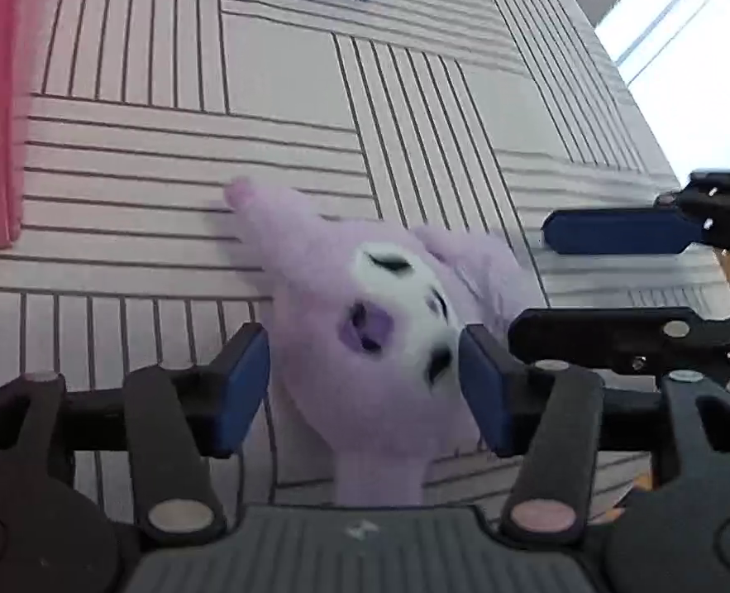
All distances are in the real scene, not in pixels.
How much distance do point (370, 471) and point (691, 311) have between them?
0.309ft

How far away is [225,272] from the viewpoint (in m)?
0.193

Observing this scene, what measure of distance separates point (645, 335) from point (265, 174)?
0.139 meters

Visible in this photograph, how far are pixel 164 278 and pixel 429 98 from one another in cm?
15.8

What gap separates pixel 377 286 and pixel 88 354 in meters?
0.084

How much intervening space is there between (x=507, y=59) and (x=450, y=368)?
0.229 meters

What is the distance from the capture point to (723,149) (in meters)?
1.178

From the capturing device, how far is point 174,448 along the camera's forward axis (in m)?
0.078

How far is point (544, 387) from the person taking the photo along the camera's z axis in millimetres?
108

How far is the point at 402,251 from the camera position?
17.9 cm

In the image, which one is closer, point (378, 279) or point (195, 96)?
point (378, 279)

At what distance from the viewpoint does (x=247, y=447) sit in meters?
0.170

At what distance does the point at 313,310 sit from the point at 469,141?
14.6 cm

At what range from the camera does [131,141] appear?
0.197 meters

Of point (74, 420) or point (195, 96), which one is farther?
point (195, 96)

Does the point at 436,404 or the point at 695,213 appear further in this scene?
the point at 695,213

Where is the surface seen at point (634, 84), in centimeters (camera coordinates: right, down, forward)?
(46.2, -34.5, 93.2)

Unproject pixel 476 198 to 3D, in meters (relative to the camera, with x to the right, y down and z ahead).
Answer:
(0.048, -0.041, 0.260)

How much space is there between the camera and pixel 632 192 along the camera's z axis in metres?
0.320

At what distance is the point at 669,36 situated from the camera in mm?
831

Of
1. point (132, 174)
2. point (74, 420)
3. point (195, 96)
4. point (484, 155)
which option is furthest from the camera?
point (484, 155)

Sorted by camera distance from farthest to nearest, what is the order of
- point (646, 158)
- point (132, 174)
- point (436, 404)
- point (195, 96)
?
point (646, 158), point (195, 96), point (132, 174), point (436, 404)

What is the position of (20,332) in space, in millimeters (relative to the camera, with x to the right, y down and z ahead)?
(-97, 14, 155)
